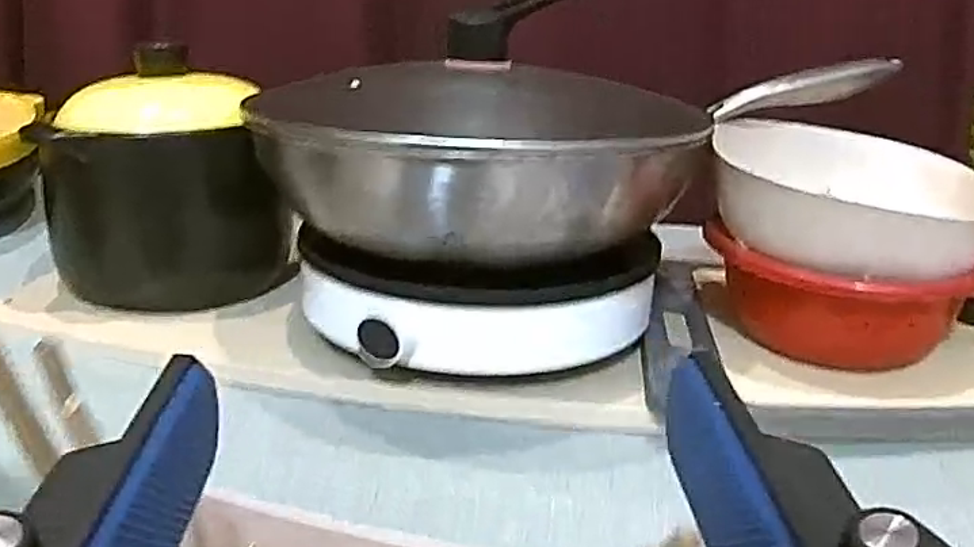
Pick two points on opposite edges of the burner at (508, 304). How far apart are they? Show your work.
Physical size ≈ 22.9 cm
Edge pixels: (302, 300), (649, 307)
Apparent size = √((649 − 302)² + (307 − 300)²) = 347 px
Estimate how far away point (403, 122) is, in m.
0.474
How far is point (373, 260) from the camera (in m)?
0.520
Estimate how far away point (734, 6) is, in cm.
85.7
